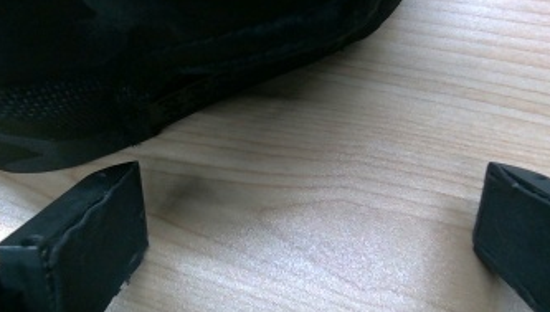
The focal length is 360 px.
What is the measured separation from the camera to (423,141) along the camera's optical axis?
120 mm

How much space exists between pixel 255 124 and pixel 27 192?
0.251 feet

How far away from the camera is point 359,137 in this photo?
0.397 feet

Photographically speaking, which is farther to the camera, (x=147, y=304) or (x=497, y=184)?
(x=147, y=304)

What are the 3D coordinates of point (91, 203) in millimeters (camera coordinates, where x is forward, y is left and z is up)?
(67, 34, -9)

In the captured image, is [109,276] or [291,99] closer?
[109,276]

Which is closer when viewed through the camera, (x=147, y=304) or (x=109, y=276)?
(x=109, y=276)

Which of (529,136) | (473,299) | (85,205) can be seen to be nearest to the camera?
(85,205)

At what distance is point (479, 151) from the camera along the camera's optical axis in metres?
0.118

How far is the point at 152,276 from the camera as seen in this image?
10.2cm

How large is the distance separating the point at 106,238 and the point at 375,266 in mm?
71

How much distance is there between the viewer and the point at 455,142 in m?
0.119

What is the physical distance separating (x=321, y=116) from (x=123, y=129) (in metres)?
0.064

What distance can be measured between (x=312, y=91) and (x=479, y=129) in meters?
0.058

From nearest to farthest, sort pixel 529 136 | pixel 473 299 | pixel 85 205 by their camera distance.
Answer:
1. pixel 85 205
2. pixel 473 299
3. pixel 529 136

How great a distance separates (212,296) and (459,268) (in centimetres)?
7.0

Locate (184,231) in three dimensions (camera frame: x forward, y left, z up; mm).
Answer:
(108, 27, -23)

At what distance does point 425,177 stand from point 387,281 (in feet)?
0.116

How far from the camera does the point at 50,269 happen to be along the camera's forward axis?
0.182 feet

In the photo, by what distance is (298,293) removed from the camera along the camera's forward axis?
9.9 centimetres

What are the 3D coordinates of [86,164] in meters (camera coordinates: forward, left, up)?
(0.112, 0.059, -0.003)

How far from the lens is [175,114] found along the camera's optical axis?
0.117 metres

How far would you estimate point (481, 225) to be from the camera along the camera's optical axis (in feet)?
0.278
